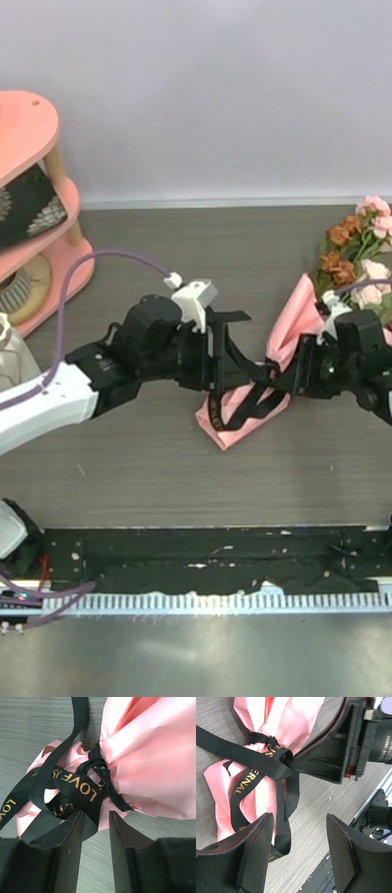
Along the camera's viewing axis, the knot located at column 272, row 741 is twenty-three centimetres out.
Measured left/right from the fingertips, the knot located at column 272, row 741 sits four centimetres to the left.
